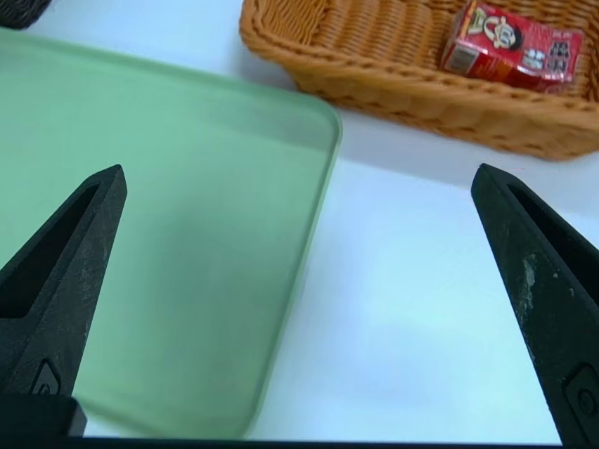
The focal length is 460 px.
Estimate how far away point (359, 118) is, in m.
0.369
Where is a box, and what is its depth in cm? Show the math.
Position in the image: (511, 48)
Endpoints: (451, 33), (575, 70)
Size in pixels = √((575 - 451)² + (70 - 33)²) = 129 px
Real size ≈ 9.1 cm
Distance from the camera = focal length · real size / size in pixels = 460 · 9.1 / 129 = 32.4 cm
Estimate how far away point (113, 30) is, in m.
0.433
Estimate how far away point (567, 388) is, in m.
0.079
